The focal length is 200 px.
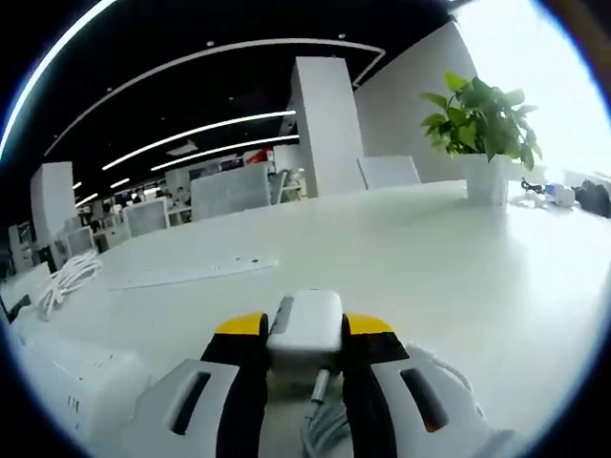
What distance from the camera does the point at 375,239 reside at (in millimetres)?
301

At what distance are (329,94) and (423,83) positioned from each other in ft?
4.17

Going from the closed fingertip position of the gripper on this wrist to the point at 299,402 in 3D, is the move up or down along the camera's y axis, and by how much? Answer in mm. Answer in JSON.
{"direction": "down", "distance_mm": 35}

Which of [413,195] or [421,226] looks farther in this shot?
[413,195]

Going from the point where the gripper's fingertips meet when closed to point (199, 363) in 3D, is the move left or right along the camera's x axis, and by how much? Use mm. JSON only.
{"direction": "left", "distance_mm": 53}

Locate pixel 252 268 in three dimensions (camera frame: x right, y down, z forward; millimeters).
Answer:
(-68, 53, 258)

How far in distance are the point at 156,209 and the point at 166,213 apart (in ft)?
0.37

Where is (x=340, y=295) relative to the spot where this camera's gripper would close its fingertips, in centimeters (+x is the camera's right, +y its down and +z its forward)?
(2.2, 0.6, 4.9)

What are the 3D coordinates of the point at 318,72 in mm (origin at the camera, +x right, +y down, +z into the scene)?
(195, -2100, 2141)

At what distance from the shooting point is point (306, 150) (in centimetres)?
260.6

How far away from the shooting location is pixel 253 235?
430mm

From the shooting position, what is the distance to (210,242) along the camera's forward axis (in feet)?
1.38

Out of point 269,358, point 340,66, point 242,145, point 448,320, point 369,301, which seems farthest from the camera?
point 242,145

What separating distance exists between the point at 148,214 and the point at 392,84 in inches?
114.99

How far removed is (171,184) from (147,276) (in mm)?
4886

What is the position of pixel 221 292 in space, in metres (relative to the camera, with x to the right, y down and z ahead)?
(-0.093, 0.071, 0.206)

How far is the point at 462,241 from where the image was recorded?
0.755 ft

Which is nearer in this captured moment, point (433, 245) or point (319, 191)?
point (433, 245)

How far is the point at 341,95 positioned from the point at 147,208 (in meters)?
2.62

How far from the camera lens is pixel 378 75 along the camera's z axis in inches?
77.26

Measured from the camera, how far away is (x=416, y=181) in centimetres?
115.9

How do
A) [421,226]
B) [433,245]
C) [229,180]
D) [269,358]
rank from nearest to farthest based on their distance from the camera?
[269,358] → [433,245] → [421,226] → [229,180]

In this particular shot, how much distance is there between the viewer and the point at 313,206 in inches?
26.88

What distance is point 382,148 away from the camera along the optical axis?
245.7 cm

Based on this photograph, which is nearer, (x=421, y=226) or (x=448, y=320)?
(x=448, y=320)

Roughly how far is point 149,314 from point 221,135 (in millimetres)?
4717

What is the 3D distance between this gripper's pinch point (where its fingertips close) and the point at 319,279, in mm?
86
